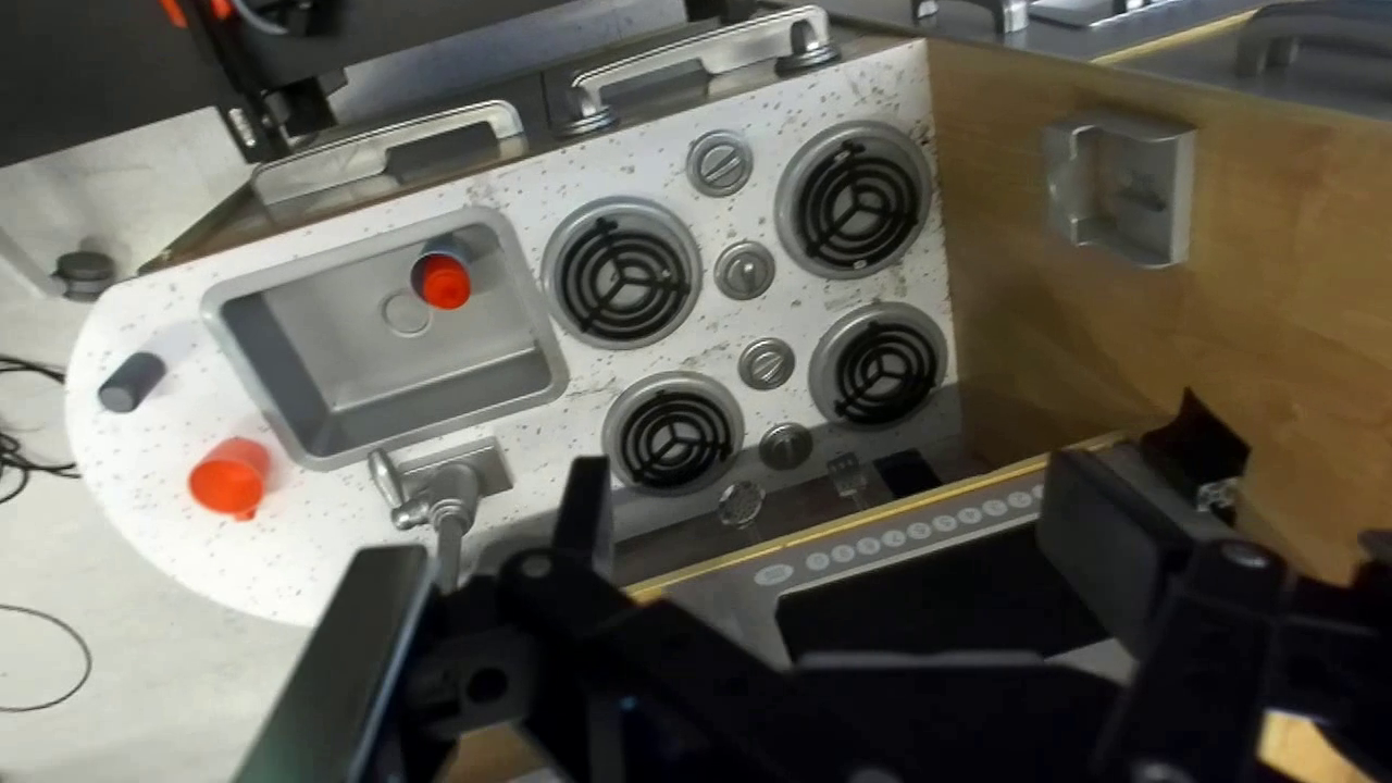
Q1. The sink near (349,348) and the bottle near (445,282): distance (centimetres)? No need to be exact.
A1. 17 centimetres.

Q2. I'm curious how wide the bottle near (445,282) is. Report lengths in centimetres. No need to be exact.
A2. 5 centimetres.

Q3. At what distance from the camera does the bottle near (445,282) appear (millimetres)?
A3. 608 millimetres.

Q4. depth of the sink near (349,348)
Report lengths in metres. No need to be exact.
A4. 0.72 metres.

